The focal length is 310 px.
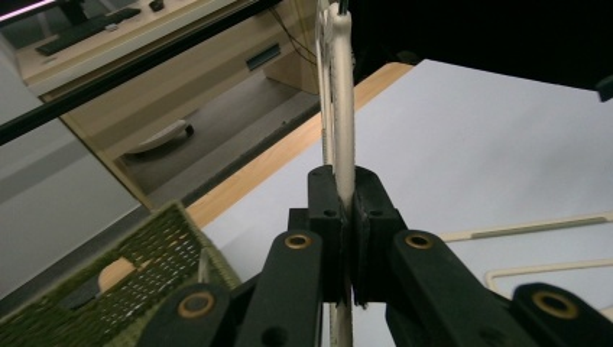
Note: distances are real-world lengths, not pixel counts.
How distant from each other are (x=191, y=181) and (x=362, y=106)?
1198 mm

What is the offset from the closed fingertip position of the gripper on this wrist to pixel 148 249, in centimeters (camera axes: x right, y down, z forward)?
(-21.4, 9.0, 28.8)

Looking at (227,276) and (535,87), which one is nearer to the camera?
(227,276)

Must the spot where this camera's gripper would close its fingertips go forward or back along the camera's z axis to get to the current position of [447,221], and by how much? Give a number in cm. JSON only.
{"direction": "forward", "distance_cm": 30.3}

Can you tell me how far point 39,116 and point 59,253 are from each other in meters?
0.763

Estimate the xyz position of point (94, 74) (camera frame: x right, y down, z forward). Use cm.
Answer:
(-79.4, -37.2, 116.4)

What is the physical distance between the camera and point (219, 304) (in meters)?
0.057

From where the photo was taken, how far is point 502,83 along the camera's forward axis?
0.591 meters

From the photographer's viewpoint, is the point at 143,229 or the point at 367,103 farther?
the point at 367,103

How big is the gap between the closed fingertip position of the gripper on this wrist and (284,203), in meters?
0.406

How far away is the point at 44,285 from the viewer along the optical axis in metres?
1.363

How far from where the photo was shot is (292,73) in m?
1.970

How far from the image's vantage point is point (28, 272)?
1.304 meters

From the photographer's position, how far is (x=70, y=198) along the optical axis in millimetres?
1281

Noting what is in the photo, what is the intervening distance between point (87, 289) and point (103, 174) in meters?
0.977

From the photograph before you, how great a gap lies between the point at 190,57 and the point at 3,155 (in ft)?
2.506

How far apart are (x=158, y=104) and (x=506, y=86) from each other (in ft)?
4.307

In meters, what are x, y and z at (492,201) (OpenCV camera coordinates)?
(0.249, 0.038, 0.420)

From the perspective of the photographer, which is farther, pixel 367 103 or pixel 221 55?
pixel 221 55

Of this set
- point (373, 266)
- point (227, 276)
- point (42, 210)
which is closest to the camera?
point (373, 266)

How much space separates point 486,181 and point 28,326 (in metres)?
0.597

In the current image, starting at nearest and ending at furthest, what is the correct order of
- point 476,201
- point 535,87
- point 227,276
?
point 227,276 < point 476,201 < point 535,87

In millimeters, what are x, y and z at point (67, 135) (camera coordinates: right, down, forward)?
(-909, -146, 1179)

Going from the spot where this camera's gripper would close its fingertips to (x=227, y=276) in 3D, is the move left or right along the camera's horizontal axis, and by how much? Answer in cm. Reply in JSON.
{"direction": "left", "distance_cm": 8.7}

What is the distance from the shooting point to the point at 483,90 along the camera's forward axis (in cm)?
59.0

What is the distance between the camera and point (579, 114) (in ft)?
1.598

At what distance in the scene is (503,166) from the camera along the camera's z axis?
455mm
